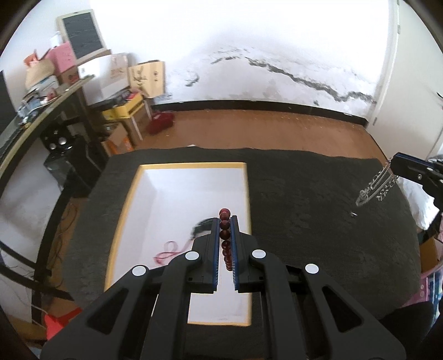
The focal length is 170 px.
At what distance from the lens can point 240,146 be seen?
1.246 metres

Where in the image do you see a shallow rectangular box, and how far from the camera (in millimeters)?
[126,221], 298 millimeters

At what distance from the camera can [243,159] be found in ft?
1.707

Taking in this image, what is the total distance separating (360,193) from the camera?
413mm

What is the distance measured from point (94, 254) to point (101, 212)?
135mm

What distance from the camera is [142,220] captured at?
14.29 inches

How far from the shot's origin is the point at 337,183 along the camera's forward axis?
17.43 inches

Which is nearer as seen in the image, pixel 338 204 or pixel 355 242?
pixel 355 242

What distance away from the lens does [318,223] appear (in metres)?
0.372

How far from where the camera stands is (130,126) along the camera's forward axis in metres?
1.160

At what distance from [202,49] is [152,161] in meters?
1.203

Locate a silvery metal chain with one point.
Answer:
(373, 186)

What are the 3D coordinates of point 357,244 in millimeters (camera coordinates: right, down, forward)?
(355, 170, 317)

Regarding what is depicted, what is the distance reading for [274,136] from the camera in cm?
132.2

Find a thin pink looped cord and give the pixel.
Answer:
(169,250)

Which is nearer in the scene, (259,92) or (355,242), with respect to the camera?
(355,242)

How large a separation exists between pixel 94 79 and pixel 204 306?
1374mm

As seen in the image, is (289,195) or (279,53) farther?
(279,53)

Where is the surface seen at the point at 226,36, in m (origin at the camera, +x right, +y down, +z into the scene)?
(0.037, -1.175, 1.035)

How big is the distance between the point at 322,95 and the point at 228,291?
1.798 metres
